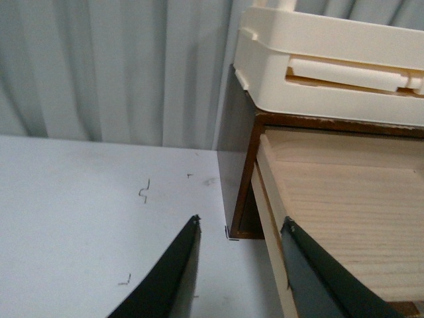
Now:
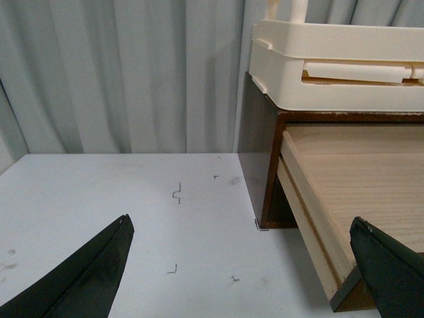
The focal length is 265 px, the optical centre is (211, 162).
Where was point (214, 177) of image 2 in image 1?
[188, 175]
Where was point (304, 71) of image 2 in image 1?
[289, 68]
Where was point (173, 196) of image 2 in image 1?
[140, 194]
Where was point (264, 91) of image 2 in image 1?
[244, 87]
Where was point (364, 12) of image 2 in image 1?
[361, 12]
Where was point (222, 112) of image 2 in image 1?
[202, 105]
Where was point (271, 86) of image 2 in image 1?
[252, 82]
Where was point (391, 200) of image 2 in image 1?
[372, 221]
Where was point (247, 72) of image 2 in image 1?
[232, 64]
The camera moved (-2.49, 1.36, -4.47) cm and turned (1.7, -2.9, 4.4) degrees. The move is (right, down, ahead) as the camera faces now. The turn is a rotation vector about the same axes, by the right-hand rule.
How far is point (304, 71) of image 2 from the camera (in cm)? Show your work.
Same point in image 1: (289, 68)
Lens distortion: small
With the camera's turn undone = (289, 68) rotated by (-1.7, 2.9, -4.4) degrees = (296, 69)
Disparity in x = 296 - 304 = -8 px, too small to triangulate
Estimated depth ≈ 33.4 cm
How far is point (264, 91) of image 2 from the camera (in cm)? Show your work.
Same point in image 1: (244, 87)
Lens distortion: small
With the camera's turn undone = (244, 87) rotated by (-1.7, 2.9, -4.4) degrees = (252, 92)
Disparity in x = 252 - 264 = -12 px
Pixels from centre = 252 - 211 = 41 px
Depth = (focal length × move right - pixels from centre × move ahead) / disparity = (265 × (-2.49) - 41 × (-4.47)) / (-12) = (-659.85 - (-183.27)) / (-12) = -476.58 / (-12) = 39.7 cm
